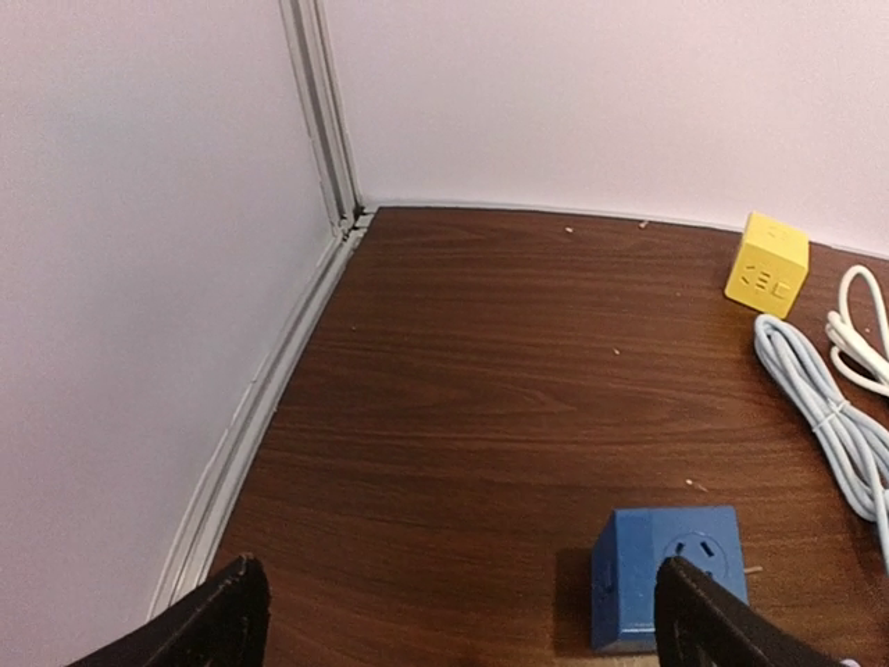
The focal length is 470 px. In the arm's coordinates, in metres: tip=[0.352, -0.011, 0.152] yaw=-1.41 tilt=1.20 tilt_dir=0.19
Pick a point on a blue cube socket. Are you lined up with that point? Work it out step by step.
Blue cube socket: at (635, 559)
Where the gripper would land if lowered vertically: (480, 658)
Error right in the image ≈ 0.066 m
Error up in the image ≈ 0.030 m
Image right, in the arm's axes = (cos(yaw), sin(yaw)) = (cos(-1.41), sin(-1.41)) = (0.160, -0.987)
Image up, in the arm's axes = (-sin(yaw), cos(yaw)) = (0.987, 0.160)
Move = error right × image right + error up × image up = 0.066 × (0.160, -0.987) + 0.030 × (0.987, 0.160) = (0.040, -0.060) m
New position = tip + move = (0.352, -0.011) + (0.040, -0.060) = (0.392, -0.071) m
Distance to move = √(0.040² + (-0.060)²) = 0.072 m
Lined up (within 0.02 m)? 0.072 ≥ 0.02, so no
